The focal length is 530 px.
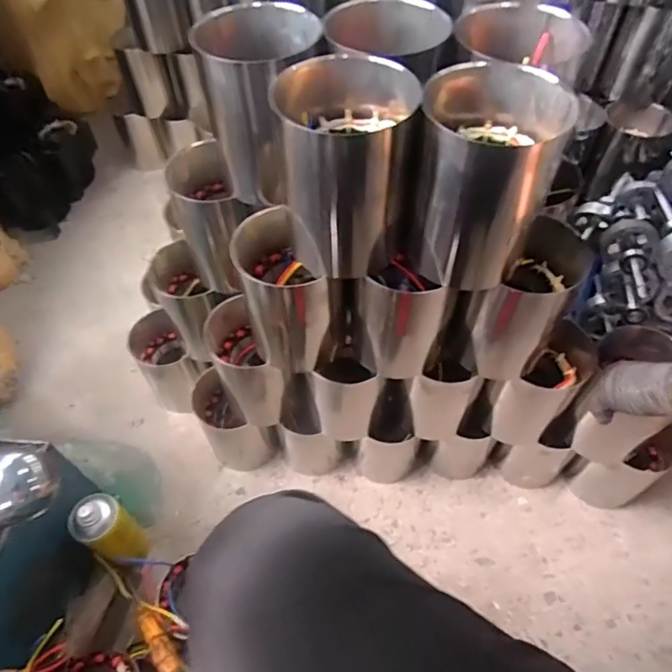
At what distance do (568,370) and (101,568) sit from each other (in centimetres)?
71.9

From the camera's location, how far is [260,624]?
31.1 centimetres

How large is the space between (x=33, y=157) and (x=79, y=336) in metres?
0.427

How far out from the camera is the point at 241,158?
1.850 ft

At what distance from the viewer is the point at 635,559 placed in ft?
2.686

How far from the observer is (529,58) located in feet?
1.763

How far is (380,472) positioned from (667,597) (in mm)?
465

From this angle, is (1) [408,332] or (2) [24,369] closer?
(1) [408,332]

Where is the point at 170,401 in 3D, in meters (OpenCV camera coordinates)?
(-0.304, 0.121, 0.972)

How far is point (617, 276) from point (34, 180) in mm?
1204

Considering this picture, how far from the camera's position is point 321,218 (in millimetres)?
505

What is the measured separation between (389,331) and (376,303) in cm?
4.9

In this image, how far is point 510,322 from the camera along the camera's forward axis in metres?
0.587

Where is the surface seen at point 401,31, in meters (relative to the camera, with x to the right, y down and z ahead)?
(0.068, -0.320, 0.555)

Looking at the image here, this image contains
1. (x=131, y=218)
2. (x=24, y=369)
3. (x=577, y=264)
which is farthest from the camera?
(x=131, y=218)

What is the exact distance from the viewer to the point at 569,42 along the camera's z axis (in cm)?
51.7

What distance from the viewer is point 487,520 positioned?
851 mm

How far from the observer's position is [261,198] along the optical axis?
1.951ft

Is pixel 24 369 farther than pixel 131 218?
No

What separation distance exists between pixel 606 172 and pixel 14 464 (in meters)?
1.090

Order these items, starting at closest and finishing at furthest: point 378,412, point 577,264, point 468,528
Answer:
1. point 577,264
2. point 378,412
3. point 468,528

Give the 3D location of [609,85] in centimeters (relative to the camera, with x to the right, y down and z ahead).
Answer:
(51.2, -46.9, 98.8)

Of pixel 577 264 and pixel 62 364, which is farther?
pixel 62 364
